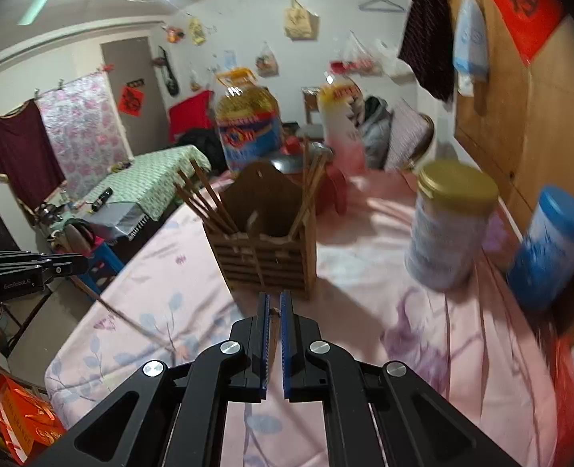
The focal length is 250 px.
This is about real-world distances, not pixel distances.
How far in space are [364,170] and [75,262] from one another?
1.912 feet

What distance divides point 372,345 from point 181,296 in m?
0.325

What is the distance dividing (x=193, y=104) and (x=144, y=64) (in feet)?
3.123

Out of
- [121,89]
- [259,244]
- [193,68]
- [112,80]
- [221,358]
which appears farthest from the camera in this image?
[193,68]

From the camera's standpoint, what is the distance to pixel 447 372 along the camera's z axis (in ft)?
0.716

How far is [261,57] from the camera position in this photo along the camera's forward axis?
2064mm

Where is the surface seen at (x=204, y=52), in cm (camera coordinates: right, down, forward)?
(-92.9, -210.2, 216.7)

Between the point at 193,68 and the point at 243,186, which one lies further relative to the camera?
the point at 193,68

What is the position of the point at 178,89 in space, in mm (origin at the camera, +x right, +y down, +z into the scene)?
(-1363, -1847, 2540)

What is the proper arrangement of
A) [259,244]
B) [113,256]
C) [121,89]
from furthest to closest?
[121,89]
[113,256]
[259,244]

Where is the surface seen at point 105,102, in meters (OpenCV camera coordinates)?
(-1.883, -1.392, 1.775)

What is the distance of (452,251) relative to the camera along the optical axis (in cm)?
29.0

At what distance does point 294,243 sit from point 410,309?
0.204 meters

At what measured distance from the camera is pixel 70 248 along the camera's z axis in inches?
41.10

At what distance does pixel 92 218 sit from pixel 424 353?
198.3 centimetres

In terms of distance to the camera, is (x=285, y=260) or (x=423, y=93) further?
(x=423, y=93)

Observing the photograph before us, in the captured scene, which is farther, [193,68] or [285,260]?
[193,68]

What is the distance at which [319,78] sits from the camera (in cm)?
210.3

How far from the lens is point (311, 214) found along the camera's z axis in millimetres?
317

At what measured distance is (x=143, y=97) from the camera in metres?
2.292

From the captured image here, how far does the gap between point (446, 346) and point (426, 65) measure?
44.30 inches

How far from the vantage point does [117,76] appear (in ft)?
6.064

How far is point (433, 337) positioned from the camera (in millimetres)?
265
